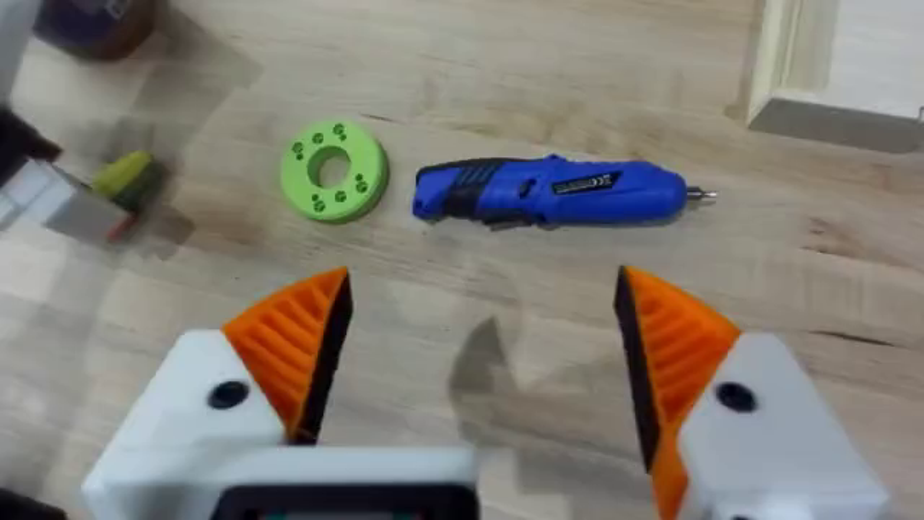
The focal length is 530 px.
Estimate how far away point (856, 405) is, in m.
0.368
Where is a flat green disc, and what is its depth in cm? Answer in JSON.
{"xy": [335, 172], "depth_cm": 45.7}
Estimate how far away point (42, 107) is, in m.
0.518
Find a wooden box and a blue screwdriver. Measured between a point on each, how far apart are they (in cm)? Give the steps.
Wooden box: pixel (845, 59), depth ≈ 37.0 cm
Blue screwdriver: pixel (549, 191), depth ≈ 38.7 cm
Gap in the image plane ≈ 22.4 cm
Depth gap = 38.7 - 37.0 = 1.7 cm
Total distance = sqrt(gap in the image plane^2 + depth gap^2) = sqrt(22.4^2 + 1.7^2) = 22.5 cm
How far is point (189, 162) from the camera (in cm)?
48.2
